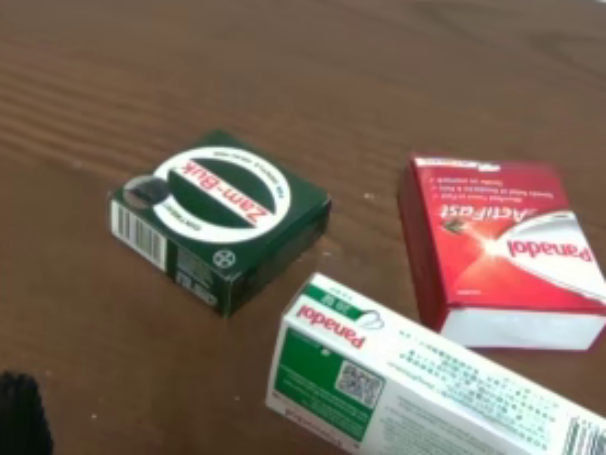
[request] Which side of the image, left or right, is farther from the red box at 506,273?
[reply] left
[request] To slip past the red box at 506,273 without contact, should the gripper travel along the left or right part of the frame?
[reply] left
